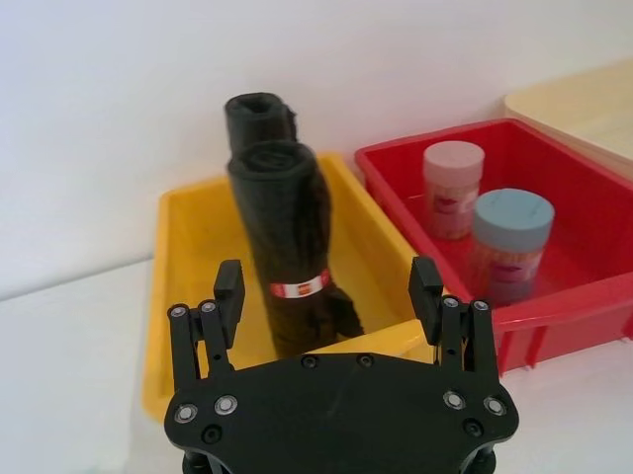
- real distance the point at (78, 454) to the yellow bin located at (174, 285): 12.6 centimetres
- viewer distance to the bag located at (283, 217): 19.0 centimetres
